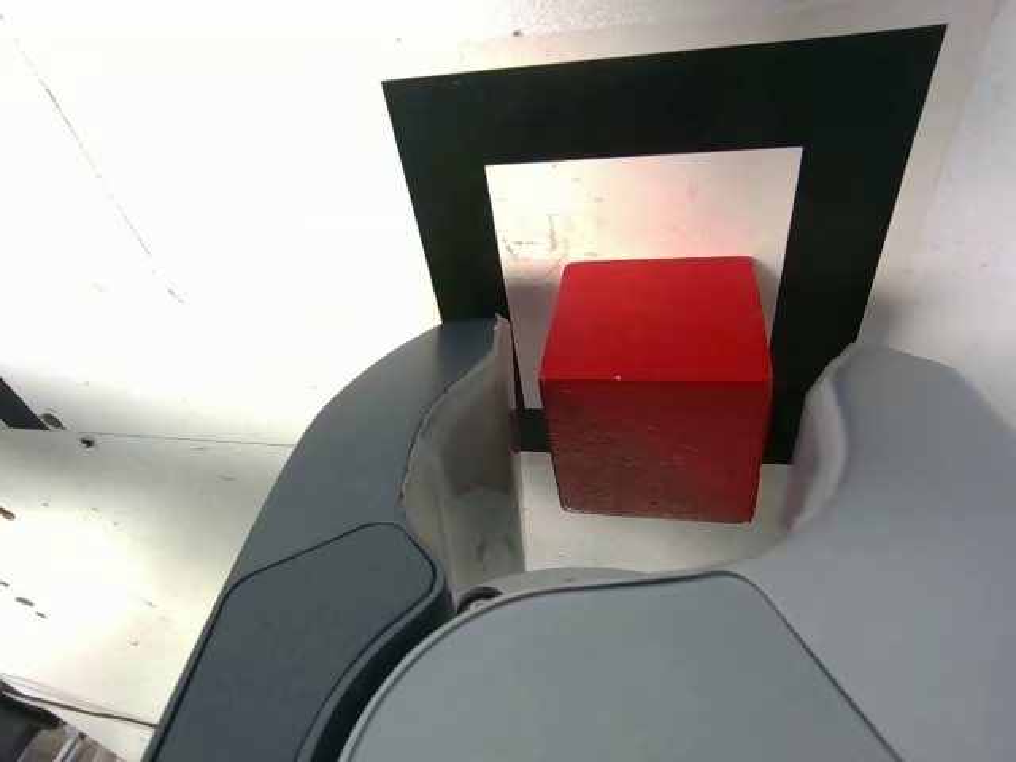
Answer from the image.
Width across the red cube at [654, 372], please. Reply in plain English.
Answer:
3.9 centimeters
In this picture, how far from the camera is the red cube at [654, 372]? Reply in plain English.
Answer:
Close to 10.9 centimeters.
